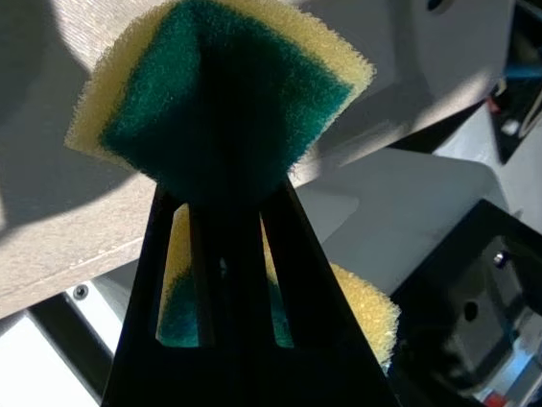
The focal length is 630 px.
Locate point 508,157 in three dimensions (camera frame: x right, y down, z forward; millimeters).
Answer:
(280, -56, 805)

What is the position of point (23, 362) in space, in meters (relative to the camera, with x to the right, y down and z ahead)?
(-0.166, 0.107, 0.400)

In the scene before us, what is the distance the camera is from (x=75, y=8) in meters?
0.218

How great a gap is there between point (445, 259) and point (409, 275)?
0.049ft

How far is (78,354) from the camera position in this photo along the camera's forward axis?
427mm

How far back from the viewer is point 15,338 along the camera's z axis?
0.394m

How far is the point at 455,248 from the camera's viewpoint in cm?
26.1

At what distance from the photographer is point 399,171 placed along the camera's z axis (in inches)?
12.29

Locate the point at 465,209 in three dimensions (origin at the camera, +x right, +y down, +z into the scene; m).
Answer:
(0.078, 0.002, 0.274)

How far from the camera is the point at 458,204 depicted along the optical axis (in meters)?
0.278

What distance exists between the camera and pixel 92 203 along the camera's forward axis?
25.7 cm

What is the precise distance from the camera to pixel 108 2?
225mm

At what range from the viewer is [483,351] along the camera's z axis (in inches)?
10.32
